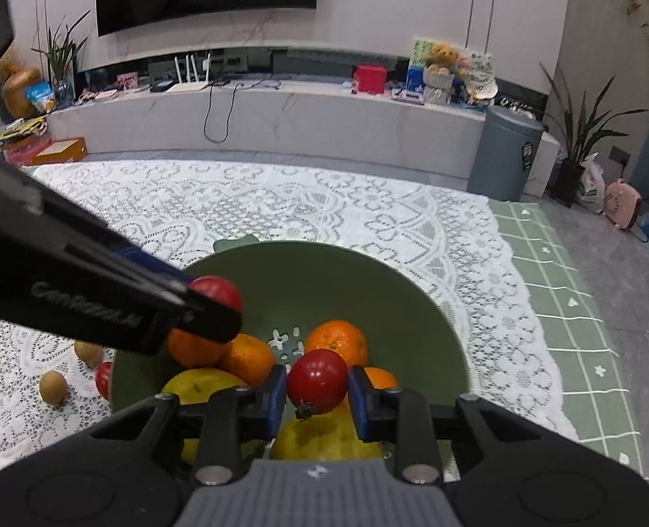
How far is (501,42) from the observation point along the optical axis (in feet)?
4.30

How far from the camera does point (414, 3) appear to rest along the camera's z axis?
50.15 inches

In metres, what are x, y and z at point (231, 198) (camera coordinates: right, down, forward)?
(-0.125, -0.089, 0.461)

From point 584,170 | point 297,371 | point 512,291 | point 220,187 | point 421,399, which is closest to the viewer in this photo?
point 421,399

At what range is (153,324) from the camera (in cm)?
9.2

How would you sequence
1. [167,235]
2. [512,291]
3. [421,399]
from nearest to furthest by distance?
[421,399] < [512,291] < [167,235]

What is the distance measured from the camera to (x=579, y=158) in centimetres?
139.6

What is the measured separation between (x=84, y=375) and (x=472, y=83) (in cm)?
176.3

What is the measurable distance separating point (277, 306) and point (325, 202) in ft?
0.74

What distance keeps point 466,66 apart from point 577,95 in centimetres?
62.9

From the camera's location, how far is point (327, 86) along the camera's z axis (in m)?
1.52

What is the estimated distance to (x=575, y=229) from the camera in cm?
135.7

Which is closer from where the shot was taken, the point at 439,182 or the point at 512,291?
the point at 512,291

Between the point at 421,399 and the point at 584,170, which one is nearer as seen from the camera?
the point at 421,399

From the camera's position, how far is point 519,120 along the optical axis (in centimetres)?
114.5

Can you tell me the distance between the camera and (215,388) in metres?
0.18

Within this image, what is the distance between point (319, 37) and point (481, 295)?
1.59m

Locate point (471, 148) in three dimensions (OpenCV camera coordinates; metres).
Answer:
(0.661, -0.529, 1.435)

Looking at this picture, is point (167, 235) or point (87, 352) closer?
point (87, 352)

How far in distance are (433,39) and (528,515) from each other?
1.81 m

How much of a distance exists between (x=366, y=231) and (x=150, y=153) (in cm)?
163.1

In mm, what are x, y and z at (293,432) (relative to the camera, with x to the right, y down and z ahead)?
(-17, 91, 174)

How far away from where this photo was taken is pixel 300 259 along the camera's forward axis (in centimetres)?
25.4
